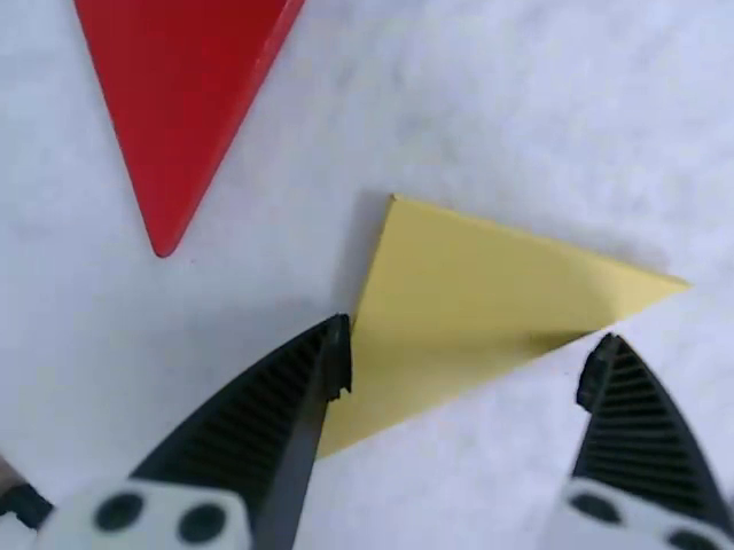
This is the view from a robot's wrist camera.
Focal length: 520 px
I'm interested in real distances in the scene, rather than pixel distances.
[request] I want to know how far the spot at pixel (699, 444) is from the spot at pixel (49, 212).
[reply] 14.6 centimeters
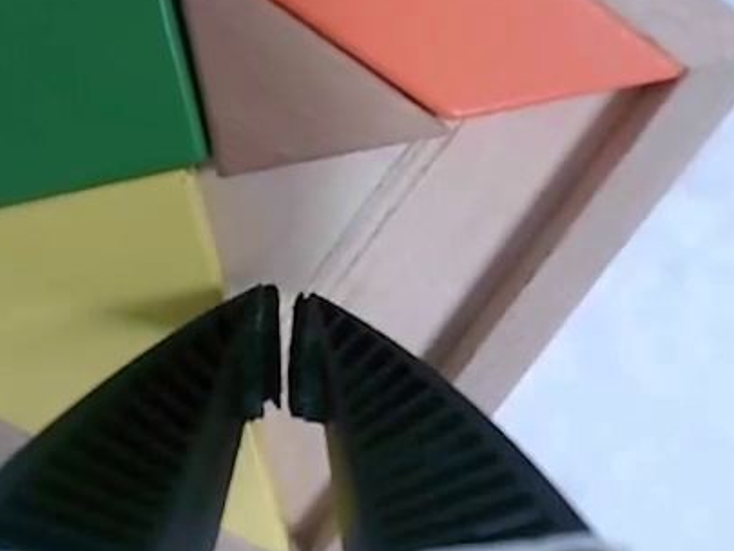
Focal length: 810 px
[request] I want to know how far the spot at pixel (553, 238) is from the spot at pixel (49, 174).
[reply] 7.8 centimeters
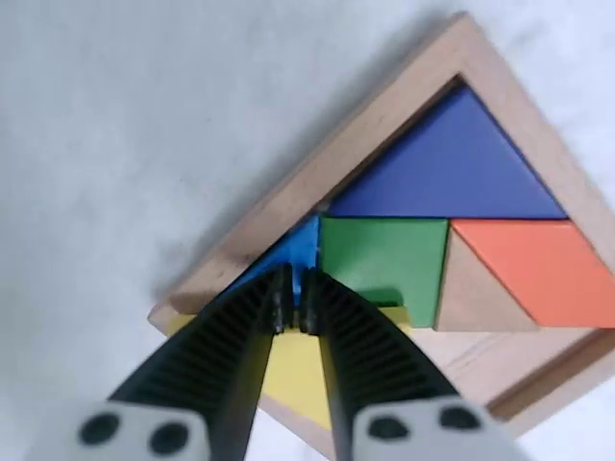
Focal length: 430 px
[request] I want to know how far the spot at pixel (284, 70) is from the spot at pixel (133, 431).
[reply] 9.0 centimeters
